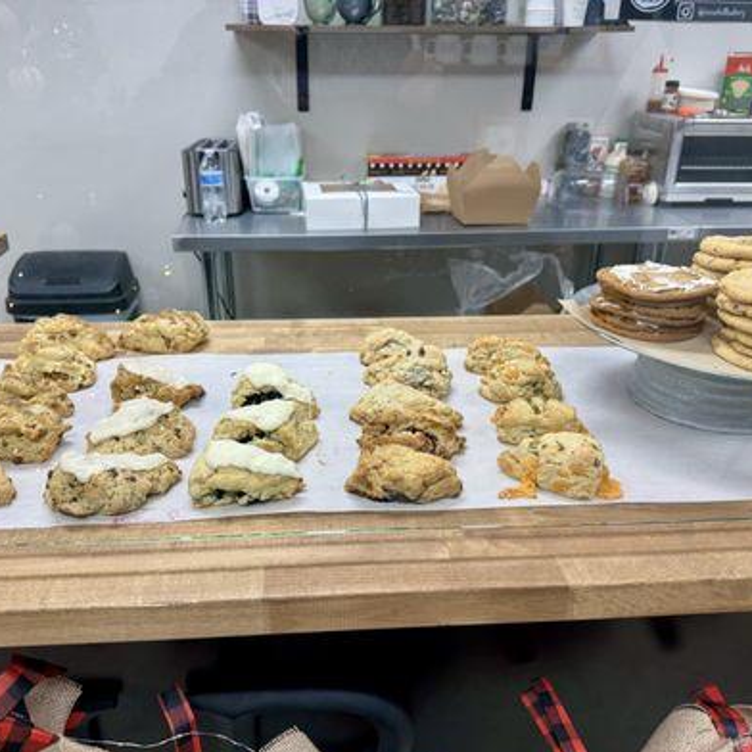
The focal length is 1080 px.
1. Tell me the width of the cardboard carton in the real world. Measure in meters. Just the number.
0.23
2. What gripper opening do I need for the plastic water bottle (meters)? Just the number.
0.06
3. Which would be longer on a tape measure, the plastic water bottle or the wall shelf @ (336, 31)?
wall shelf
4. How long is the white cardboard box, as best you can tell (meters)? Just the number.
0.30
